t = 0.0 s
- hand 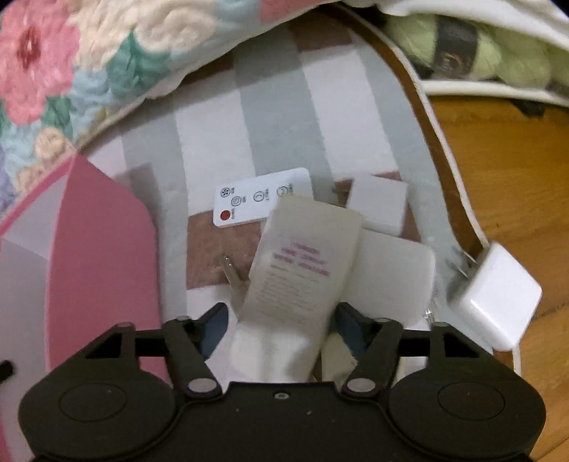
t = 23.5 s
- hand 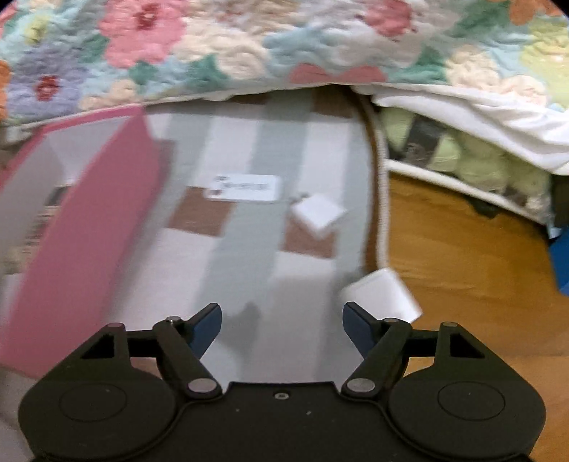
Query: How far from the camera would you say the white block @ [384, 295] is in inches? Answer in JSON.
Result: {"value_in": 8}
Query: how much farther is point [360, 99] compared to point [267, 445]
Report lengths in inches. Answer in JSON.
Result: {"value_in": 12}
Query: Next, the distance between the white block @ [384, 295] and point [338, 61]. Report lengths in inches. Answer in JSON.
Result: {"value_in": 9}
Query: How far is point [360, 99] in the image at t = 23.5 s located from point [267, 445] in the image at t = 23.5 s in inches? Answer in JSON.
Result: {"value_in": 16}
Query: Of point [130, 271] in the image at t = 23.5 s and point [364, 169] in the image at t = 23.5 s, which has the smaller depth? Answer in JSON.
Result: {"value": "point [130, 271] in the image at t = 23.5 s"}
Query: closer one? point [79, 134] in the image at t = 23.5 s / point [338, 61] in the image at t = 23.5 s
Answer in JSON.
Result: {"value": "point [338, 61] in the image at t = 23.5 s"}
